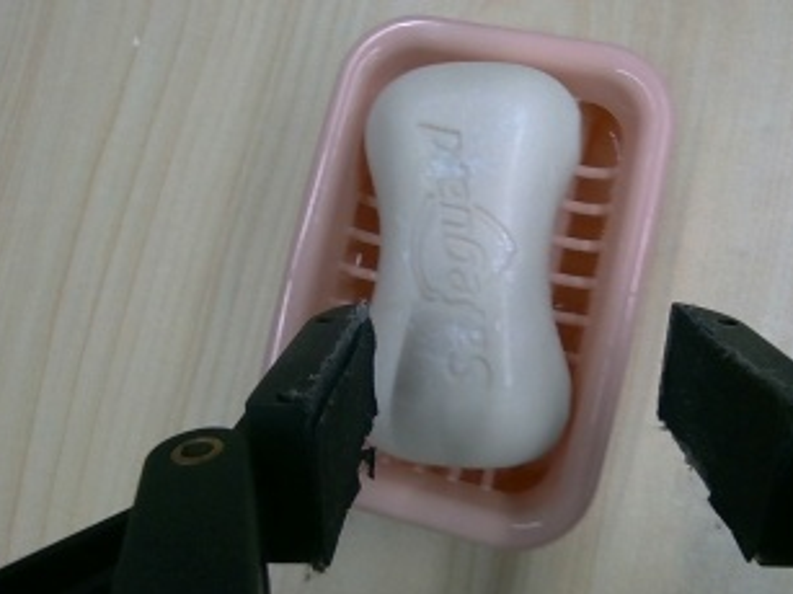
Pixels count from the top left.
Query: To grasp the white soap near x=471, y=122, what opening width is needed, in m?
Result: 0.037 m.
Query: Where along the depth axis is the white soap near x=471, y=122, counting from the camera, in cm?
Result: 12.2 cm.
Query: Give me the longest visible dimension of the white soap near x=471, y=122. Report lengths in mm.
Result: 90 mm.
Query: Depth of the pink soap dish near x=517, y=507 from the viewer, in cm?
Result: 13.0 cm.
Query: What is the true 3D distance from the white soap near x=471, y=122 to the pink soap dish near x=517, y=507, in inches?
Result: 3.5 in.
